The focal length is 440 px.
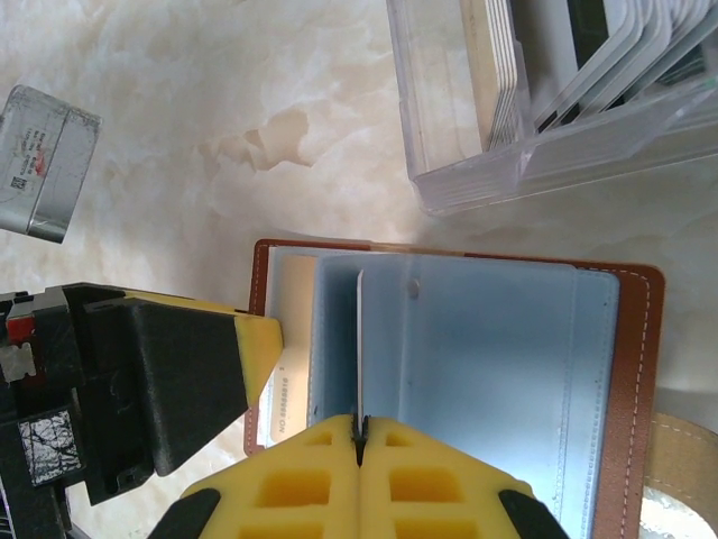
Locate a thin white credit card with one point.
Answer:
(359, 343)

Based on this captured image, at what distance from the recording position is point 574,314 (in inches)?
5.06

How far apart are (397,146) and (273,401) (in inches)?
4.84

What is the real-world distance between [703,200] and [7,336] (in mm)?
196

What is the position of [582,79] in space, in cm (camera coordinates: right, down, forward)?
(4.7, -4.1, 9.3)

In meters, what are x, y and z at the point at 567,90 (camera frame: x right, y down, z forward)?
(0.047, -0.042, 0.099)

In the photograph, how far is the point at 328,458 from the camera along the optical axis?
72mm

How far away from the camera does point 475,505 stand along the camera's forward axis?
0.059 metres

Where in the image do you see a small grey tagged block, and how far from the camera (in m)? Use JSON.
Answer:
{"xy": [44, 163], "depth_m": 0.133}

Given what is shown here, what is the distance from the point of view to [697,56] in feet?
0.260

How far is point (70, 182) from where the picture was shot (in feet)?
0.452

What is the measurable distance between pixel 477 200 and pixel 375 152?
0.157 feet

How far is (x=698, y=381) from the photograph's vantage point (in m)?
0.124

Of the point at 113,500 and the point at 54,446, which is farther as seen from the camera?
the point at 113,500

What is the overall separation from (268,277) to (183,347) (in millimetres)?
60

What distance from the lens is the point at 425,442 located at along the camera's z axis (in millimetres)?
77

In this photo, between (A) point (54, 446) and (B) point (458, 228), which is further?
(B) point (458, 228)

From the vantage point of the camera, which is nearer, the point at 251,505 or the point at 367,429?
the point at 251,505

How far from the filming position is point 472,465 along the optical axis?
2.73 inches
